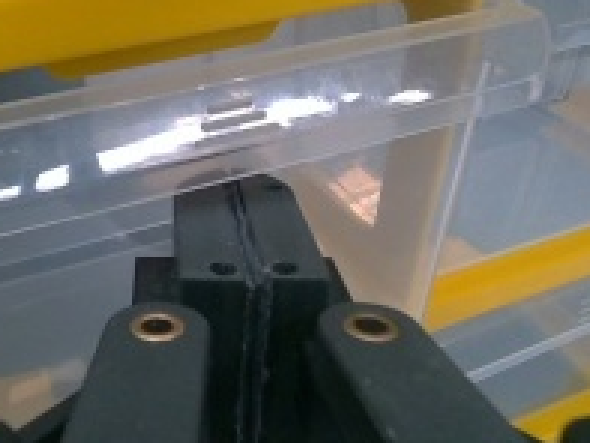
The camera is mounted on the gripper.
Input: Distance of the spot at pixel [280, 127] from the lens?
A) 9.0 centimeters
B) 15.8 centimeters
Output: A
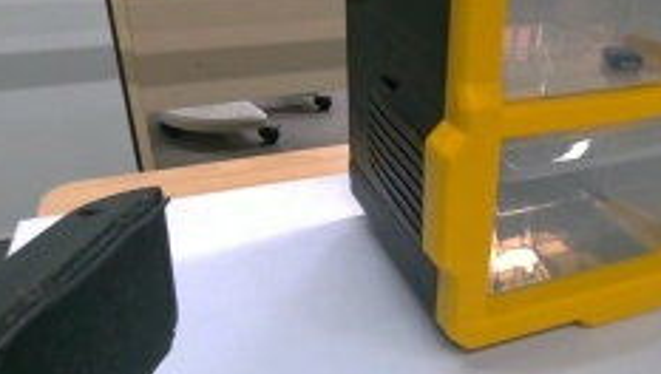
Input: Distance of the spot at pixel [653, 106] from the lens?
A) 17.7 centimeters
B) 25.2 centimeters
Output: B
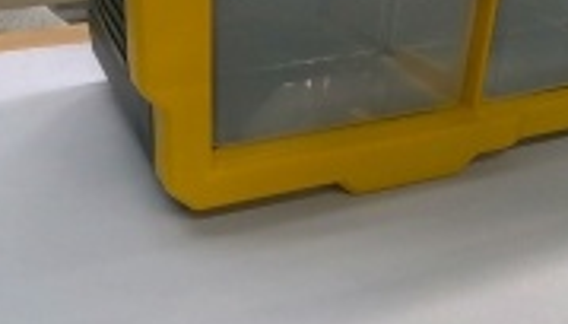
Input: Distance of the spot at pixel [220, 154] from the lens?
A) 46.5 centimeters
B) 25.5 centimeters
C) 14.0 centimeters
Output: B
